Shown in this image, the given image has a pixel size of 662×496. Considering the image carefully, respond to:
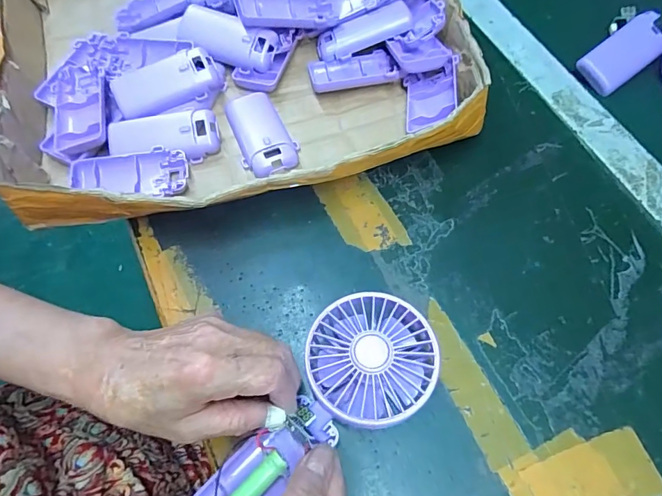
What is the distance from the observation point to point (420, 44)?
41.1 centimetres

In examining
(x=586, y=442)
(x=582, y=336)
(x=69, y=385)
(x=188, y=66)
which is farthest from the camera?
(x=188, y=66)

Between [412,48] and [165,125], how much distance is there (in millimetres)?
239

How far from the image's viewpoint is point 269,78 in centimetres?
42.3

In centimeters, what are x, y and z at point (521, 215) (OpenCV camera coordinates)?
(16.2, -2.8, 37.2)

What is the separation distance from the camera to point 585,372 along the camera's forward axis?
1.050ft

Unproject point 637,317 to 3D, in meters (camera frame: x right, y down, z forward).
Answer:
(0.237, 0.054, 0.337)

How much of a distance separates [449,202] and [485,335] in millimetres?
116

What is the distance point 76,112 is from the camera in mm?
394

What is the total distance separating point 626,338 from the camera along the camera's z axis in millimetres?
330

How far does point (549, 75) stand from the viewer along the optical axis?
0.43m

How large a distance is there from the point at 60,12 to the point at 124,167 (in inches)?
10.05

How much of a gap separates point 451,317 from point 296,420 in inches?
5.66

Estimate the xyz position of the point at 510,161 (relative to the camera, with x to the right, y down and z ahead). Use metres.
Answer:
(0.163, -0.079, 0.395)

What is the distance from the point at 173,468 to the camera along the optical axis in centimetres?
35.6

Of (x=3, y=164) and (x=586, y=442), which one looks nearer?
(x=586, y=442)

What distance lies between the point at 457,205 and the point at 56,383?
0.32 metres

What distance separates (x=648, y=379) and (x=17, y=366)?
421 mm

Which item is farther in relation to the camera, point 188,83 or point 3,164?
point 188,83

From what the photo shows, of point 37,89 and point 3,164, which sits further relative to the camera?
point 37,89

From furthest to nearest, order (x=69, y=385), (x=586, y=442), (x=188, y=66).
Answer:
(x=188, y=66) > (x=586, y=442) > (x=69, y=385)

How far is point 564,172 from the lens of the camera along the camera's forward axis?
1.275 ft

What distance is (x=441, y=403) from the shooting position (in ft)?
1.02
